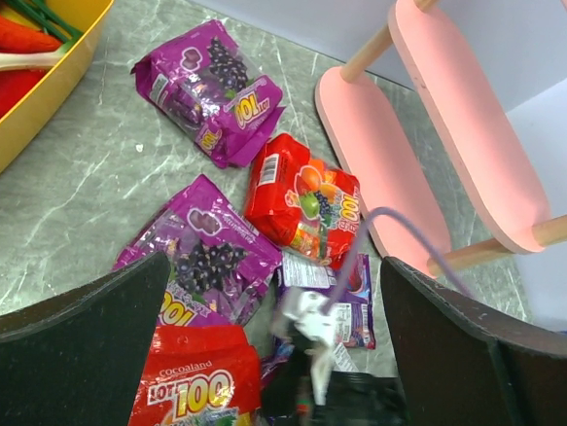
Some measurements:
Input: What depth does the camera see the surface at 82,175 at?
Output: roughly 0.406 metres
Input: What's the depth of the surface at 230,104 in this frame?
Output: roughly 0.454 metres
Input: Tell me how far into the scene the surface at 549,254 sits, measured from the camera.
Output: roughly 0.788 metres
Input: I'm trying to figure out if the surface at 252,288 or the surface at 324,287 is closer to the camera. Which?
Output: the surface at 252,288
